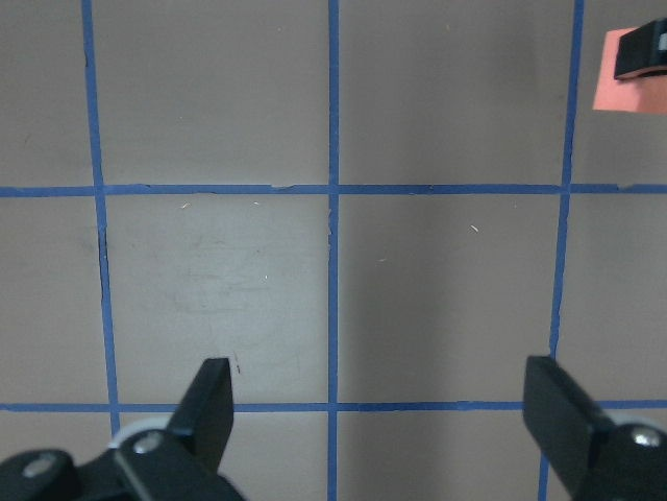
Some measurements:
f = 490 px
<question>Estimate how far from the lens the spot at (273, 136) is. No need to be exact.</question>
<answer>20 inches</answer>
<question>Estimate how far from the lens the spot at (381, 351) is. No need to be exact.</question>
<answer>21 inches</answer>
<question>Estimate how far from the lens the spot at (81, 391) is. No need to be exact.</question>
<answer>21 inches</answer>
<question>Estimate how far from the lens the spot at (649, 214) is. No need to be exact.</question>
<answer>20 inches</answer>
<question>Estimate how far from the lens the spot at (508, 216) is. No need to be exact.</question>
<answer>20 inches</answer>
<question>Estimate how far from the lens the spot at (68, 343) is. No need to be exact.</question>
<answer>21 inches</answer>
